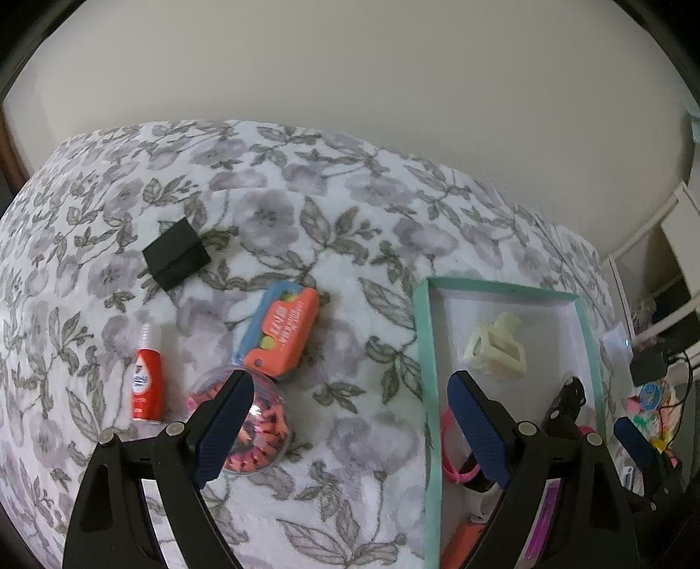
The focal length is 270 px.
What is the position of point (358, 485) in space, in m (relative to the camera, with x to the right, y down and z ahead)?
(0.007, 0.132, 0.160)

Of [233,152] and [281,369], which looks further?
[233,152]

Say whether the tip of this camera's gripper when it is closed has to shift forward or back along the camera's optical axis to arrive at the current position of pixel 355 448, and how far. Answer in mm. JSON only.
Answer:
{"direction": "forward", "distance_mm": 42}

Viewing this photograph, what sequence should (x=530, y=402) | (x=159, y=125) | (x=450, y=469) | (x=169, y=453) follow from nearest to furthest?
(x=169, y=453) → (x=450, y=469) → (x=530, y=402) → (x=159, y=125)

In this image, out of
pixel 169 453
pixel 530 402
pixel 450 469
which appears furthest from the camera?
pixel 530 402

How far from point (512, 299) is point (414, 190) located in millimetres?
172

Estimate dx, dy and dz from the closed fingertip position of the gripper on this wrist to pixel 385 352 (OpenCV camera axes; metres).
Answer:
(0.029, 0.006, 0.079)

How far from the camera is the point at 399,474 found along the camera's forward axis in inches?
6.59

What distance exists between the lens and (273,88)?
289mm

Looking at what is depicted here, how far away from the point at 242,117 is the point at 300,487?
47.9cm

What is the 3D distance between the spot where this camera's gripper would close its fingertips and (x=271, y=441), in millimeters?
72

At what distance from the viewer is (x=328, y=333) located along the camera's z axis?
20.8 centimetres

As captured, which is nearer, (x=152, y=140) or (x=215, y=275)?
(x=215, y=275)

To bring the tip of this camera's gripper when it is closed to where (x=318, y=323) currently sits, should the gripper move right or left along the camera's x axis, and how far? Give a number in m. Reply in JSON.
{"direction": "left", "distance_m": 0.023}

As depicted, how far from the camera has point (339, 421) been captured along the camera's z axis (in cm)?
18.0

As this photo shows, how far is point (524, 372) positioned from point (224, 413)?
0.217 meters

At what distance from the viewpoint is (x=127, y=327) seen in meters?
0.175

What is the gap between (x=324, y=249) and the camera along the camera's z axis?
9.52 inches

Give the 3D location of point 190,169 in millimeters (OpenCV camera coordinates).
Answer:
(-199, -165, 265)

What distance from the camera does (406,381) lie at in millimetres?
201

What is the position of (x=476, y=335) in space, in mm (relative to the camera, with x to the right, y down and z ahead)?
(108, 29, 209)

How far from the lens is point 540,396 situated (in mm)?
210

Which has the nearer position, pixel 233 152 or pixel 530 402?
pixel 530 402

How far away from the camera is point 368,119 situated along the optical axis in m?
0.319

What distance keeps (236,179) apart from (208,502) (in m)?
0.315

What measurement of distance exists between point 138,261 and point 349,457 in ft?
0.846
